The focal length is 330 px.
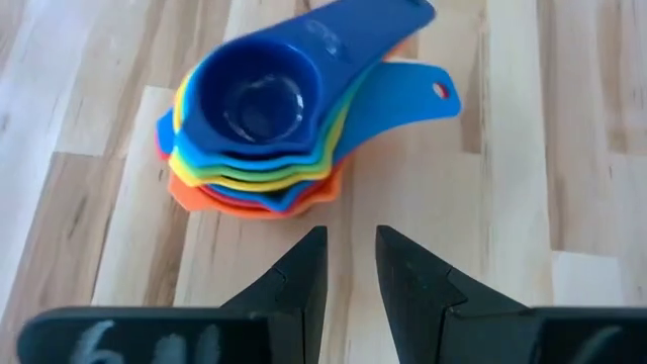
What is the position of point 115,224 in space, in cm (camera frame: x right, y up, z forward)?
(-12.3, -2.3, 18.9)

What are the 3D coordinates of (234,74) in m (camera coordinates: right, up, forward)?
(-0.040, 0.048, 0.143)

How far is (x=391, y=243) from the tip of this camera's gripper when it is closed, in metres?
0.021

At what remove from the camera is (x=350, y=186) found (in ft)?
0.665

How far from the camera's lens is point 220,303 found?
183mm

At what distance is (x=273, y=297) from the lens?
0.061m

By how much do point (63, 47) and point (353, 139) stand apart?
20.9cm

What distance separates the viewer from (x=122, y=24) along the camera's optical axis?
0.219m

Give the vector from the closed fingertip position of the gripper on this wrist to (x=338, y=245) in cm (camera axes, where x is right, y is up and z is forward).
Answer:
(-0.3, -1.6, 8.4)

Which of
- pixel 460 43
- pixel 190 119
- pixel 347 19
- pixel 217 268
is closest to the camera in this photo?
pixel 190 119

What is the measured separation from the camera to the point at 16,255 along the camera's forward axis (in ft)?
0.598

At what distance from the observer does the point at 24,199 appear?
0.189 m

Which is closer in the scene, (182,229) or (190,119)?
(190,119)

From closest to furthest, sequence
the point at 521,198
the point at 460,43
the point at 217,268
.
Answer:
the point at 217,268, the point at 521,198, the point at 460,43

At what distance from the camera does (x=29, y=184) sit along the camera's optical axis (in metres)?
0.191

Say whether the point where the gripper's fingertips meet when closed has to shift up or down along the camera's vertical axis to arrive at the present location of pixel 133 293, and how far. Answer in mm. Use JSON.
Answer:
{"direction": "down", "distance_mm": 42}

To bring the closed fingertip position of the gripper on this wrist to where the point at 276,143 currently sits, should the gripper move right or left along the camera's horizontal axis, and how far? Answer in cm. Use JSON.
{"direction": "left", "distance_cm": 3.0}

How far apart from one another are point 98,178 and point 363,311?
17.5 centimetres

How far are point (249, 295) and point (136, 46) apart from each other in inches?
8.71

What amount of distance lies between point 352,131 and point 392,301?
78mm

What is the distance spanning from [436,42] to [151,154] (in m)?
0.205

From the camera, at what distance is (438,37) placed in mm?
232

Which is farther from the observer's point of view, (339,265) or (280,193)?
(339,265)

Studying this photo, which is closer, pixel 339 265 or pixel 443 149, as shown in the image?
pixel 339 265

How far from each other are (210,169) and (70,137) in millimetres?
135

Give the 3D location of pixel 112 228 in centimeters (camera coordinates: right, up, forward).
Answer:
(-12.4, -2.5, 18.9)

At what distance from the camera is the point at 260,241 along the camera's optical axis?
192mm
